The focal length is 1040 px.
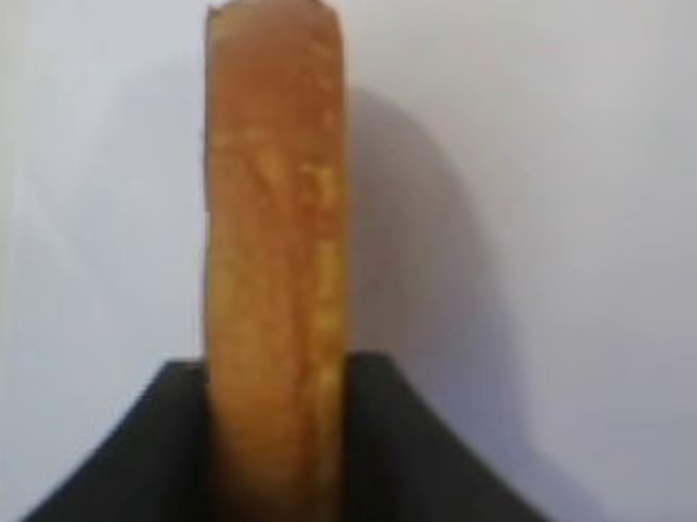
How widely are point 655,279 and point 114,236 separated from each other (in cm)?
9.9

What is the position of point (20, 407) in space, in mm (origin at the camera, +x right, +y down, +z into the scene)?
(-68, 31, 215)

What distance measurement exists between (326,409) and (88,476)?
0.093 feet

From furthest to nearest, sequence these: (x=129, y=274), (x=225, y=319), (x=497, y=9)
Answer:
(x=129, y=274) → (x=497, y=9) → (x=225, y=319)

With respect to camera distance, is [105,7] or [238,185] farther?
[105,7]

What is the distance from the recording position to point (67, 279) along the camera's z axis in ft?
0.68

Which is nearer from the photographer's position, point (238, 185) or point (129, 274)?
point (238, 185)

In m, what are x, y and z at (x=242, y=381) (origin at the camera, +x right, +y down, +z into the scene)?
(-0.011, 0.013, 0.108)

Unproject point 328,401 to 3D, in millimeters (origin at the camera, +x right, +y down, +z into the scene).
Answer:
(-2, 15, 110)

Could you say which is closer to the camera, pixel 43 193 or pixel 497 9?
pixel 497 9

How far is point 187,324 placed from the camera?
0.20 metres

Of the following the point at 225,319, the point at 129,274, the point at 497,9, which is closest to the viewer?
the point at 225,319

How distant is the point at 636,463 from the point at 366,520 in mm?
98

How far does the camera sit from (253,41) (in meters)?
0.12

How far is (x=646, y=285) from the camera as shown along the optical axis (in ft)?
0.59

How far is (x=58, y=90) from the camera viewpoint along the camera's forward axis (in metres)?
0.20

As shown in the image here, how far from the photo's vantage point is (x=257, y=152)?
0.11m

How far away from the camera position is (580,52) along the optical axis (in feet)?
0.57

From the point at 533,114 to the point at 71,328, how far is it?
9.9cm

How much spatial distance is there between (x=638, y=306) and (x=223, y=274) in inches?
3.74

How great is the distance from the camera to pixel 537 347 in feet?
0.61

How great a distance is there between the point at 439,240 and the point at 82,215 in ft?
0.23

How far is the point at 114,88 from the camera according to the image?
0.639 feet
